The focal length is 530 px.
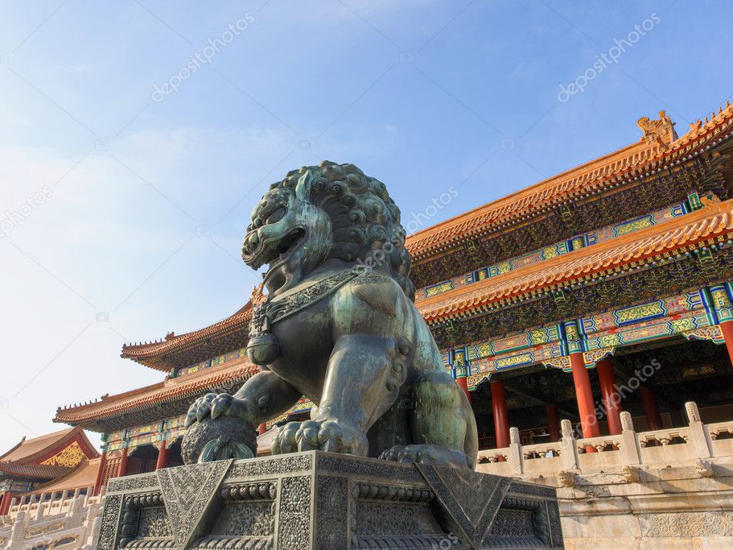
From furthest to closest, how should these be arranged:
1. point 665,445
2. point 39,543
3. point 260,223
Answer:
1. point 39,543
2. point 665,445
3. point 260,223

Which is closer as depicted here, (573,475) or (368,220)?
(368,220)

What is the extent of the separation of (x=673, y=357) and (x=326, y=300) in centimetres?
1402

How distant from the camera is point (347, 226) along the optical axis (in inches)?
104

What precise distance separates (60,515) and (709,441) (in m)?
12.8

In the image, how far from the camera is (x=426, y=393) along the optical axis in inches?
89.7

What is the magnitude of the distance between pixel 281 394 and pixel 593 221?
12623mm

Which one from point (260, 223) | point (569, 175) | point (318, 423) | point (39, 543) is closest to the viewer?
point (318, 423)

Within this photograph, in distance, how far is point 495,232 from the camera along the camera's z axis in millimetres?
14076

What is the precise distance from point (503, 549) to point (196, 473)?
116cm

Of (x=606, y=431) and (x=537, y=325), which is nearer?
(x=537, y=325)

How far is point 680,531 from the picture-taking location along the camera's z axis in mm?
6924

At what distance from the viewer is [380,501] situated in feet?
5.45

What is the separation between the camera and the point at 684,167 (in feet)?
39.0

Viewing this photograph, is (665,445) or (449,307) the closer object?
(665,445)

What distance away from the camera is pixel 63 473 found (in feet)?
95.9

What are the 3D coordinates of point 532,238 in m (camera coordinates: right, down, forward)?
(4.37, -0.95, 14.02)

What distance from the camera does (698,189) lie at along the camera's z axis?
40.5 feet

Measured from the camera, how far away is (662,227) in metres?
12.1

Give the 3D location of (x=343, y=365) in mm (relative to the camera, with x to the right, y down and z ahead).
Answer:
(-89, 342, 2009)

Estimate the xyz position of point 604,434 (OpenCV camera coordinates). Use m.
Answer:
(6.63, 4.44, 14.81)

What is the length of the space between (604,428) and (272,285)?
47.8 ft

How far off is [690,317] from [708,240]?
5.52 ft
